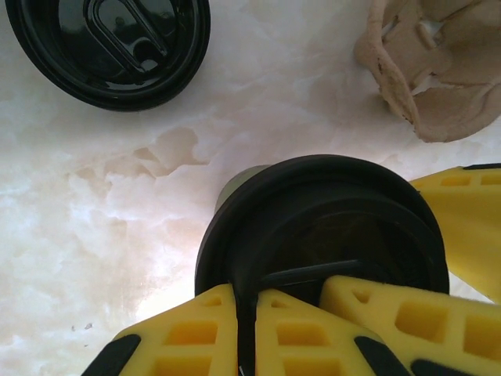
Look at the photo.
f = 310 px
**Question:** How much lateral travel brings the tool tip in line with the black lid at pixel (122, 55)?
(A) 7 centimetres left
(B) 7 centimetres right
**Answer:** (A)

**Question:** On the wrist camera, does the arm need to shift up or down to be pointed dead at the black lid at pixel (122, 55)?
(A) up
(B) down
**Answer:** (A)

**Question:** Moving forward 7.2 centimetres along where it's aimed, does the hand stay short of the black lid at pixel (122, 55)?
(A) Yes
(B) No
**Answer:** (A)

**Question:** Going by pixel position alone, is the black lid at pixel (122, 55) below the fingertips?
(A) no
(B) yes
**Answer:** (A)

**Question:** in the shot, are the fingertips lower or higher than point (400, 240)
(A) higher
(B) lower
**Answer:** (B)

